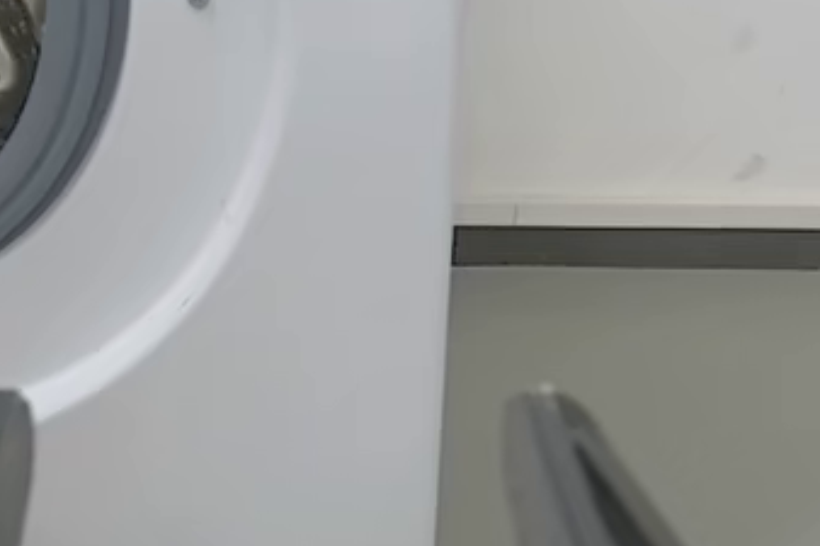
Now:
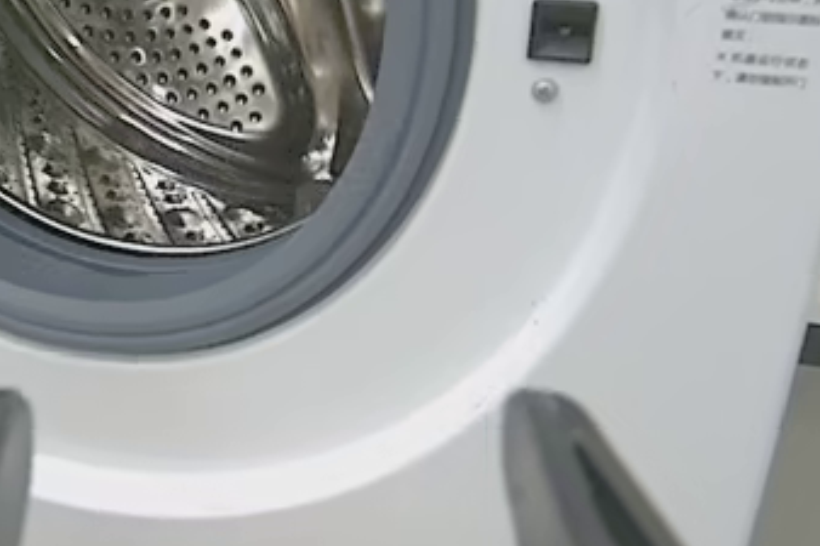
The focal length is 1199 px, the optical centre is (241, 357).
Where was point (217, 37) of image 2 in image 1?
out of view
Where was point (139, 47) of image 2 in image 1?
out of view
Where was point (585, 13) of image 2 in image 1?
out of view
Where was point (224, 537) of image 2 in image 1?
out of view
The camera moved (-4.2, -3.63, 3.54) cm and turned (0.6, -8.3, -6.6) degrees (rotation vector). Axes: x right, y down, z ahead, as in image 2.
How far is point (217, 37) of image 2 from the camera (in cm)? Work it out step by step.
Same point in image 1: out of view, so can't triangulate
Depth by eye ≈ 85.6 cm
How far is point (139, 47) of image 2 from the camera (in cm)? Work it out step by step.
Same point in image 1: out of view, so can't triangulate
Depth by eye ≈ 87.4 cm
